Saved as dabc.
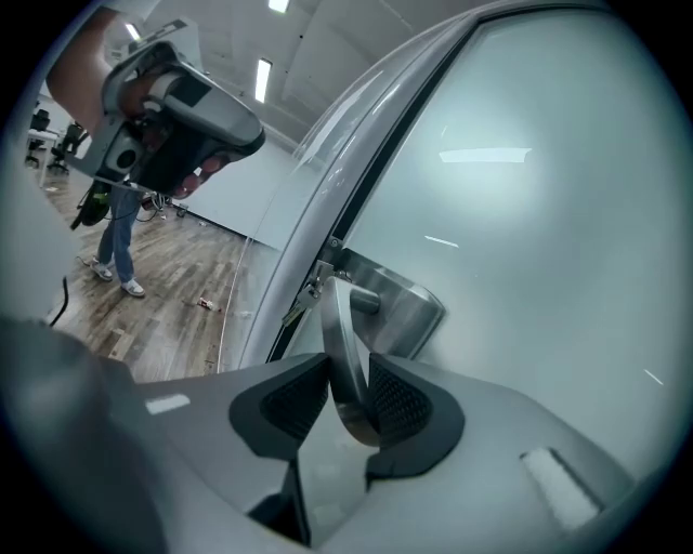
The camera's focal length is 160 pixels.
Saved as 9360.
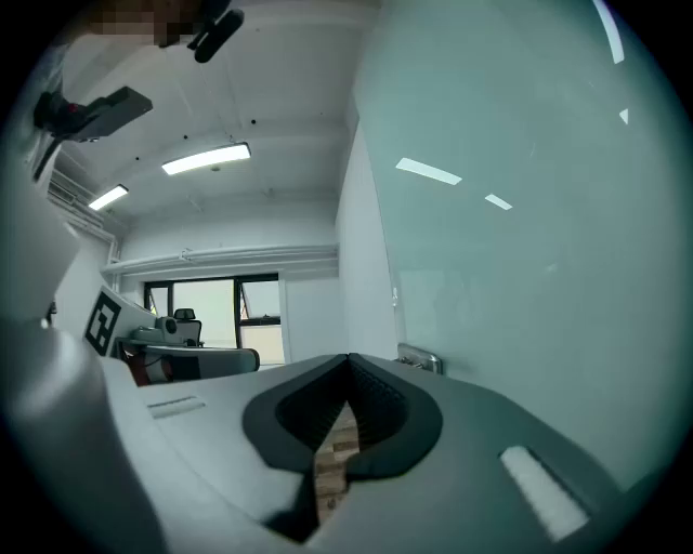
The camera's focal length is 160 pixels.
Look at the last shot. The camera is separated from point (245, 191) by two hundred thirty-four centimetres.
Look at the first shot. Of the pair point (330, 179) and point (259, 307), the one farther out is point (259, 307).
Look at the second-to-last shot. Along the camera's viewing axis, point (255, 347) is twenty-four centimetres out.
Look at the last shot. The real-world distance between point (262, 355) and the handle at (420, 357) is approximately two hundred ninety-three centimetres.
